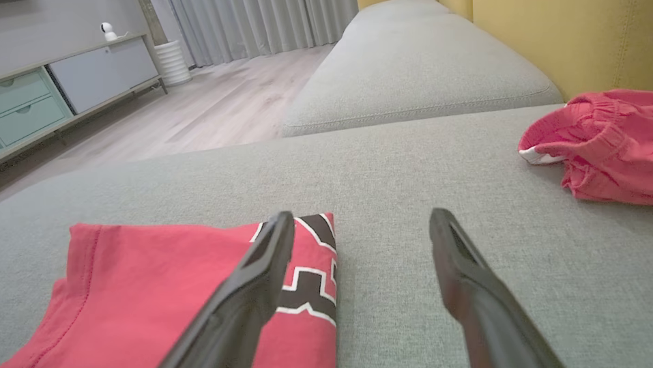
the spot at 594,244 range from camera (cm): 20.5
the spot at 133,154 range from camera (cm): 184.6
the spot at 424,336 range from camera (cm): 18.6
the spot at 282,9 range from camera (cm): 365.0
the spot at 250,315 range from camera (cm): 7.5
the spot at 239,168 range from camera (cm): 41.9
